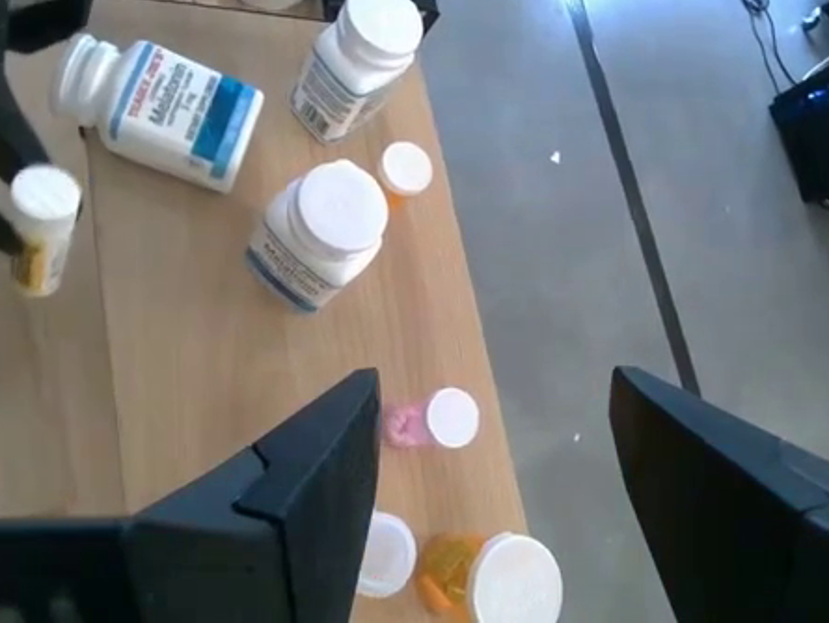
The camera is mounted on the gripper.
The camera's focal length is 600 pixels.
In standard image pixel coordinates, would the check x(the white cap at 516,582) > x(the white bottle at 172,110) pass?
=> yes
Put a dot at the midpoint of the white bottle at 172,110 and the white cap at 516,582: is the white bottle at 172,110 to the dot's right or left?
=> left
